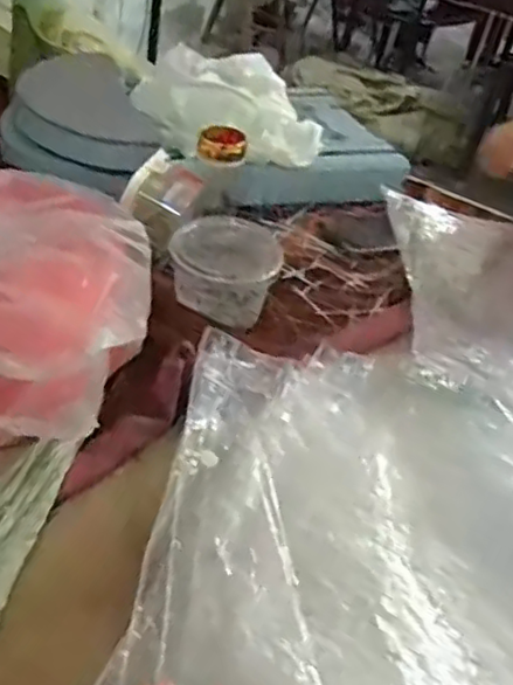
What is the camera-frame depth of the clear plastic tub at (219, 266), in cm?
78.1
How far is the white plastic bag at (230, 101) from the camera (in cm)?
99.6
